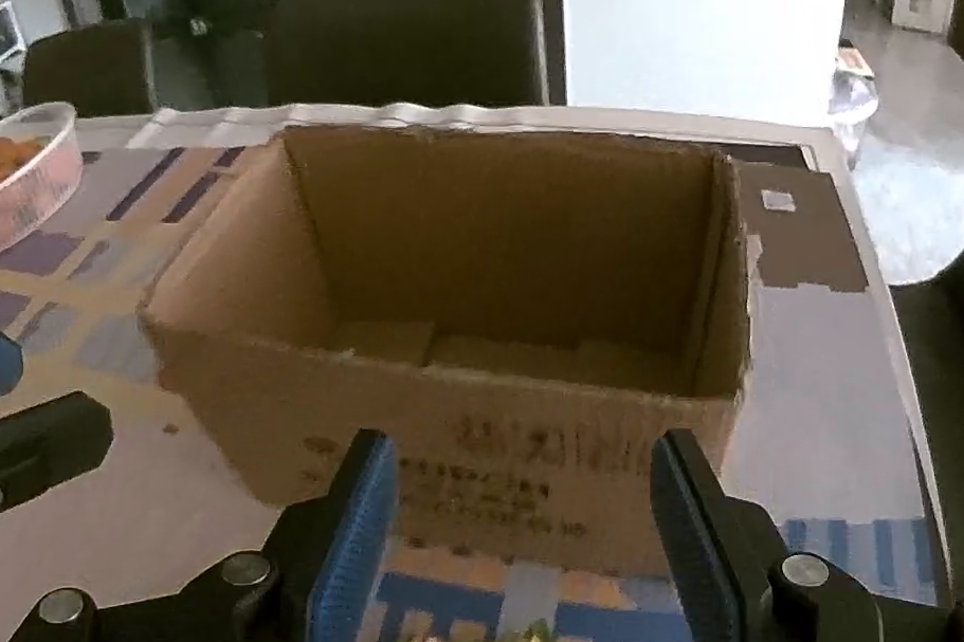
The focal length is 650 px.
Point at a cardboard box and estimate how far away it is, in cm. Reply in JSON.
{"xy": [523, 307], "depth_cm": 37.5}
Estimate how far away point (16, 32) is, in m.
1.601
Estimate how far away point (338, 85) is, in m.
0.787
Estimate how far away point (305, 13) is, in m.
0.770
